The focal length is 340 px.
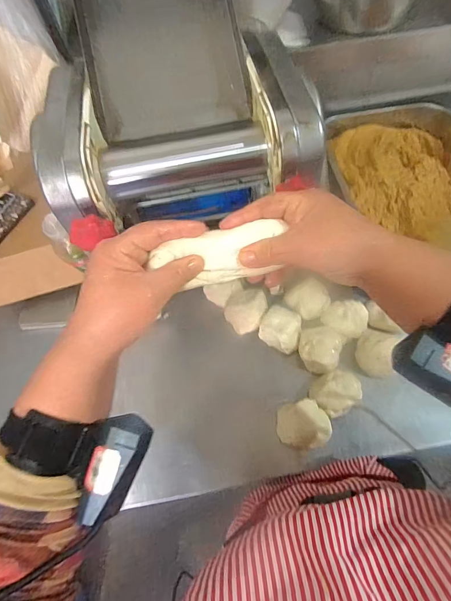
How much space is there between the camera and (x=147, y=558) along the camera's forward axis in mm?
1113

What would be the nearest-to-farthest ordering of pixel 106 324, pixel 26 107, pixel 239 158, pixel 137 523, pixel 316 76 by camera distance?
1. pixel 106 324
2. pixel 239 158
3. pixel 26 107
4. pixel 316 76
5. pixel 137 523

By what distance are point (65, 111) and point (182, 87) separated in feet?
0.49

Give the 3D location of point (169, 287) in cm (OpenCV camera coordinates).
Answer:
(-4.3, -1.1, 26.6)

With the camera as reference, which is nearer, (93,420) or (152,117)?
(93,420)

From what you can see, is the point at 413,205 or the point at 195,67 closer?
the point at 195,67

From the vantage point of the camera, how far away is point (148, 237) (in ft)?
0.85

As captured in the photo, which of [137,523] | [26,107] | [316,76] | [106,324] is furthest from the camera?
[137,523]

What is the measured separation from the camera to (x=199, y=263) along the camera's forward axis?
0.29 metres

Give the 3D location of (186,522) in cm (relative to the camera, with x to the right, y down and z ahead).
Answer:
(-12.6, 70.4, 116.5)

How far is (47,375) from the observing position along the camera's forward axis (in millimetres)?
246

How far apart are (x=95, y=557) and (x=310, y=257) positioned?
120.4cm

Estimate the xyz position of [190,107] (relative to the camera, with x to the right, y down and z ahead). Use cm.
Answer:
(-4.4, -24.5, 41.6)

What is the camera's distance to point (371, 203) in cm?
56.1

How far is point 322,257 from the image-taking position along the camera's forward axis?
260 mm

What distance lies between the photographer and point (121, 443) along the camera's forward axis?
24.7 centimetres

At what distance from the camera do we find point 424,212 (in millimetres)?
572

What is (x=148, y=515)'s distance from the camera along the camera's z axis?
1150 millimetres

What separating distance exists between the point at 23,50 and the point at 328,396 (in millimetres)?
615

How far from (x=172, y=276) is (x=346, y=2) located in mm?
513

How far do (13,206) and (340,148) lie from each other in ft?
2.08

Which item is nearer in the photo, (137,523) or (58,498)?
(58,498)

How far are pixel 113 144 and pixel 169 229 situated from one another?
8.02 inches
